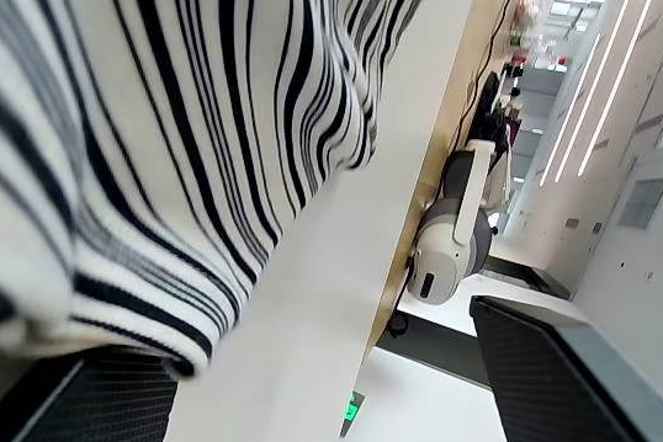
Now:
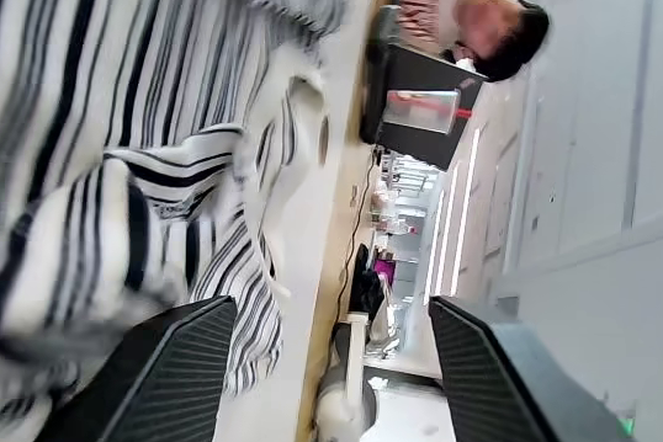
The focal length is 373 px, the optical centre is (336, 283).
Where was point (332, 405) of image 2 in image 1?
[436, 237]
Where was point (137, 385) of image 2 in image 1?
on the gripper
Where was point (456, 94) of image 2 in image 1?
out of view
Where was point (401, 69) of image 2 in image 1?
out of view
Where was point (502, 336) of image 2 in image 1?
on the gripper
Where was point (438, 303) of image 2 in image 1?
on the gripper
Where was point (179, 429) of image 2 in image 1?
on the gripper
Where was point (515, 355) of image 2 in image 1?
on the gripper
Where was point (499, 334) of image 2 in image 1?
on the gripper
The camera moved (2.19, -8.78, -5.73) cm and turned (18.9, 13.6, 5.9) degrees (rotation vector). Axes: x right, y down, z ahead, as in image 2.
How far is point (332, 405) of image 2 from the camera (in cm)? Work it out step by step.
In image 1: (436, 237)
Lens distortion: small
Corrected for the turn = (436, 237) rotated by (-18.9, -13.6, -5.9) degrees = (346, 356)
Shift in y = 356 - 405 = -49 px
Pixels from centre = 356 - 283 = 73 px
Depth = (focal length * move down - pixels from centre * move ahead) / shift = (373 * (-8.78) - 73 * (-5.73)) / (-49) = (-3274.94 - (-418.29)) / (-49) = -2856.65 / (-49) = 58.3 cm
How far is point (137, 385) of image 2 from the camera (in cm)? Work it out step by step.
In image 1: it moves with the camera, so can't triangulate
Depth by eye: about 6.1 cm
